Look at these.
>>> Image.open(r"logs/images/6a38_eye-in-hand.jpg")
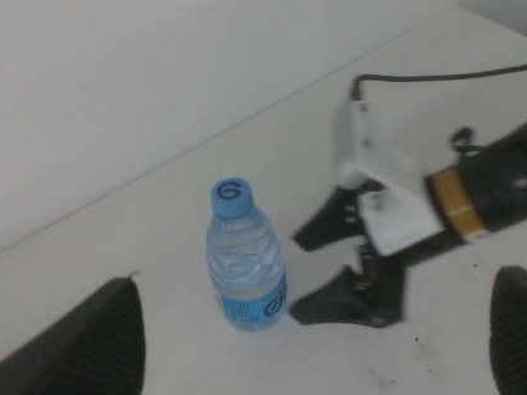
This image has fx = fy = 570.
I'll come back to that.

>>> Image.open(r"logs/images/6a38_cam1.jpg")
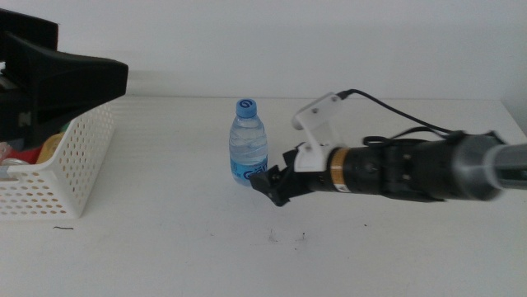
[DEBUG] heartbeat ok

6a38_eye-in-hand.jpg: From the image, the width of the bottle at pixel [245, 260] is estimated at 0.06 m.
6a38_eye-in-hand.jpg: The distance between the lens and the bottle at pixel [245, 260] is 0.46 m.
